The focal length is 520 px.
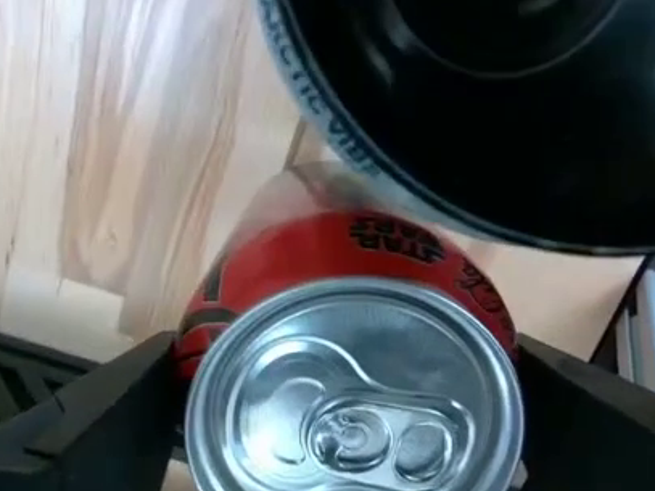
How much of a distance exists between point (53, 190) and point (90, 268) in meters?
0.033

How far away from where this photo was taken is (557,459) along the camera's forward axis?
82 millimetres

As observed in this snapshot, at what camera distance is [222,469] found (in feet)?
0.265

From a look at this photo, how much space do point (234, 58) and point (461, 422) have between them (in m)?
0.146

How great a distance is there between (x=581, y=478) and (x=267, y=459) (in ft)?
0.154

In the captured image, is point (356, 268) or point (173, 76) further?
point (173, 76)

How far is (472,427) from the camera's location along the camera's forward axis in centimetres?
8.3

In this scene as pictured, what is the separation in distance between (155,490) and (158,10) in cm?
15.5

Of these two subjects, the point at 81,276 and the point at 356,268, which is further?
the point at 81,276

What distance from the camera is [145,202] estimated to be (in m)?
0.195

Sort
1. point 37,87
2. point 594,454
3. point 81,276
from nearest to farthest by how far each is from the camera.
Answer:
point 594,454, point 37,87, point 81,276

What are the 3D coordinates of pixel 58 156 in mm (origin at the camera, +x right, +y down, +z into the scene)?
(-101, -33, 189)

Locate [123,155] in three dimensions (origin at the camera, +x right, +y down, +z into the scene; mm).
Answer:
(-76, -33, 190)

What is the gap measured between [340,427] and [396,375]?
1.2 centimetres

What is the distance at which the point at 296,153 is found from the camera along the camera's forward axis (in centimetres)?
19.2

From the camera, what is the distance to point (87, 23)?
6.95 inches

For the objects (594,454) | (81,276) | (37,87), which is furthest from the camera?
(81,276)

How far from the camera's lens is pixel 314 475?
0.270 ft

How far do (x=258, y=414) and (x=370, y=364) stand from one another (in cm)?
1.9

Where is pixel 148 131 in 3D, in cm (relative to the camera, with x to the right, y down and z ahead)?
(-6.6, -4.2, 18.8)

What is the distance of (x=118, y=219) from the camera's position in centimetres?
19.7

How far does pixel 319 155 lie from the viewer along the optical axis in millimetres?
192

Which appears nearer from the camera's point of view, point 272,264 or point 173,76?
point 272,264
